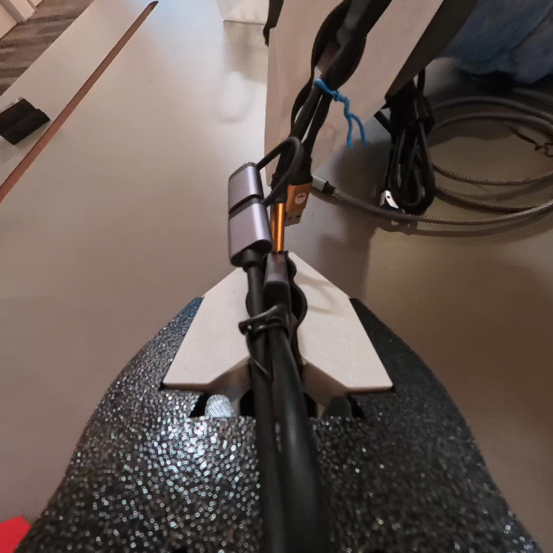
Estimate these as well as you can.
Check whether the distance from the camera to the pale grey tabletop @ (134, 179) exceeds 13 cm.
Yes.
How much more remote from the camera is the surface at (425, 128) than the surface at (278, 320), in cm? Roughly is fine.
10 cm.
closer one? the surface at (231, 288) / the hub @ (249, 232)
The hub @ (249, 232).
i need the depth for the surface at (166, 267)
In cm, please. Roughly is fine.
19 cm.
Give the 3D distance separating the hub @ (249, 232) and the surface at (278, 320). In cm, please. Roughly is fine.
3 cm.
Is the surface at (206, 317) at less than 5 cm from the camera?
No.
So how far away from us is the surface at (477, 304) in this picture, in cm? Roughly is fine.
14 cm.
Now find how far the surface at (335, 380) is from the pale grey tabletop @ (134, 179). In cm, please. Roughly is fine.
26 cm.
